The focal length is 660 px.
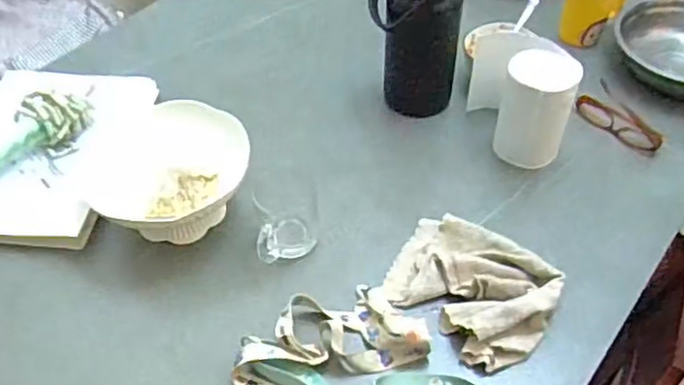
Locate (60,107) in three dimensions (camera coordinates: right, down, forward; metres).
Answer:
(-0.349, -0.105, 0.850)

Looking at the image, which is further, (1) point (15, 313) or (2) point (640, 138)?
(2) point (640, 138)

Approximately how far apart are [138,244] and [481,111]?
19.20 inches

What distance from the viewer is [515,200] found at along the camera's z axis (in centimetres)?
81.7

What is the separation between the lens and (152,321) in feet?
2.417

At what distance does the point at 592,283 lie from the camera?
0.729 metres

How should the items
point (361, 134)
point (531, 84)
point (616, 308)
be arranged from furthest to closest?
point (361, 134) → point (531, 84) → point (616, 308)

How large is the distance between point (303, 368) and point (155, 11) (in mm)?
709

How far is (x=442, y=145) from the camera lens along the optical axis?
896 mm

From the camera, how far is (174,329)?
73.1 cm

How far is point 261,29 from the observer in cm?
110.1

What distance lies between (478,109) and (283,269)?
1.190 ft

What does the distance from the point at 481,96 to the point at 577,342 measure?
35.7 centimetres

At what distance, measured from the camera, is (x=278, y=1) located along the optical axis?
1.145 m

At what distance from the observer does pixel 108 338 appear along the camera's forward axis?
0.723m

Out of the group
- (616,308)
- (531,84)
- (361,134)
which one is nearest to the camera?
(616,308)

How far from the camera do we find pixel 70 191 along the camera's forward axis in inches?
32.23

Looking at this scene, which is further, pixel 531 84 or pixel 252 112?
pixel 252 112

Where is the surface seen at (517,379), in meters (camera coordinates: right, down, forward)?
(0.186, 0.198, 0.679)

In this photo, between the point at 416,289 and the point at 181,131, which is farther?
the point at 181,131

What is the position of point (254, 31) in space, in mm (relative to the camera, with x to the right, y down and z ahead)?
(-139, -258, 1098)

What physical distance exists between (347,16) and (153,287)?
1.852ft

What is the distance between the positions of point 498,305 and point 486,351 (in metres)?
0.048
